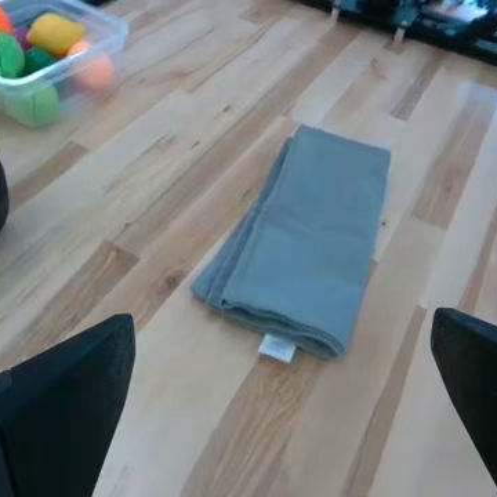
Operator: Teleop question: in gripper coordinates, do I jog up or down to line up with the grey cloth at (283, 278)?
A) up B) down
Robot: B
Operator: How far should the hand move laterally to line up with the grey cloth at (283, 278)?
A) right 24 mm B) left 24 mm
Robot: A
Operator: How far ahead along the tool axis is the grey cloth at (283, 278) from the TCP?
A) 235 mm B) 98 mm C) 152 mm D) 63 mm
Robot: A
